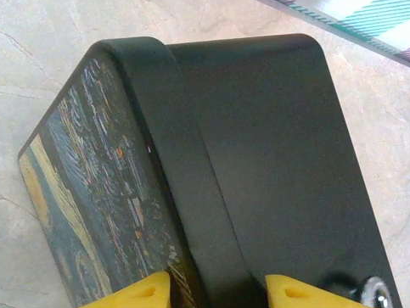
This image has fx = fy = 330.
- d(the point at 46,228, the box near 96,201): 108 millimeters
- the box near 96,201 depth value: 115 millimeters
- deeper object, the point at 193,286 vs the point at 218,54: The point at 218,54
- the point at 251,40 camera distance: 111 millimeters
- the point at 216,186 distance from lens: 82 millimeters
- estimated depth of the point at 46,228: 202 millimeters
- camera depth of the point at 369,229: 119 millimeters
- the point at 374,268 range from camera: 116 millimeters
